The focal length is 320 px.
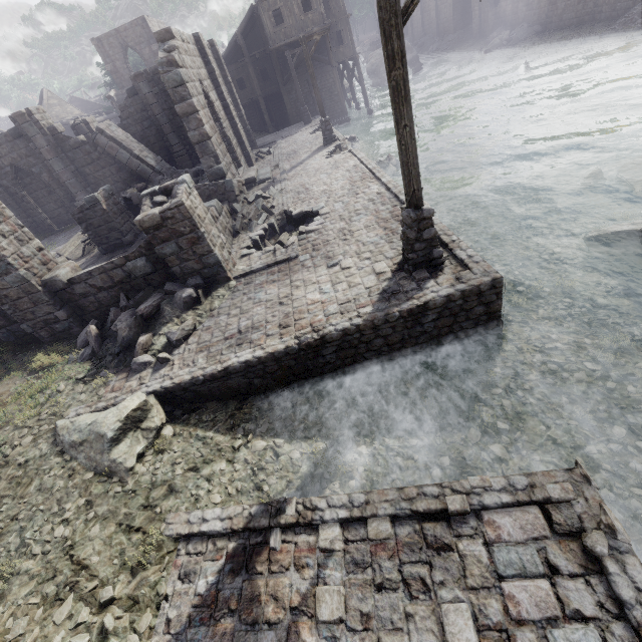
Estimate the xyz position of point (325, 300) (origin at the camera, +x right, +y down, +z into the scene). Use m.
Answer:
(0.10, -0.45, 7.06)

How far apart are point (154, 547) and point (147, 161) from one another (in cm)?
2135

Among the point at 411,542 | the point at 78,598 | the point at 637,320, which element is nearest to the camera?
the point at 411,542

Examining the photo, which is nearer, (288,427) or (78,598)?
(78,598)

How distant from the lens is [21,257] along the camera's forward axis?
833cm

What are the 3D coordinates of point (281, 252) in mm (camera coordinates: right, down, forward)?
(-1155, -2003, 9359)

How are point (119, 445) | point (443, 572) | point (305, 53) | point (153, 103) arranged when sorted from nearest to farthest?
point (443, 572), point (119, 445), point (305, 53), point (153, 103)

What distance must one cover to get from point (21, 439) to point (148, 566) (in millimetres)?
4162

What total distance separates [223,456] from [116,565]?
1942 mm

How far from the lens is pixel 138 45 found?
3195 cm

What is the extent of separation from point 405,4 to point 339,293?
467cm

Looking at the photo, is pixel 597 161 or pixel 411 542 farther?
pixel 597 161

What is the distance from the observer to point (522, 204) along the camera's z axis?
11.1 meters

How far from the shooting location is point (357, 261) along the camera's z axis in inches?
310

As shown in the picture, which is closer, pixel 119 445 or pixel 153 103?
pixel 119 445

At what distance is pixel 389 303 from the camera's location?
20.7 ft

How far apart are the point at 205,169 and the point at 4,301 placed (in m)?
8.26

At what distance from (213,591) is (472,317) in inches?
235

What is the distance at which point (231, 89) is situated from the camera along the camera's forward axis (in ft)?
71.4

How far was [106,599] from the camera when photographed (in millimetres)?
4098

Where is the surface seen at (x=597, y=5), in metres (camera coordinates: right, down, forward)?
(21.56, -24.62, 25.05)

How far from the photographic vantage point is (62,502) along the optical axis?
5.15 meters

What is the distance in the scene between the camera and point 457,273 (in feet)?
20.5
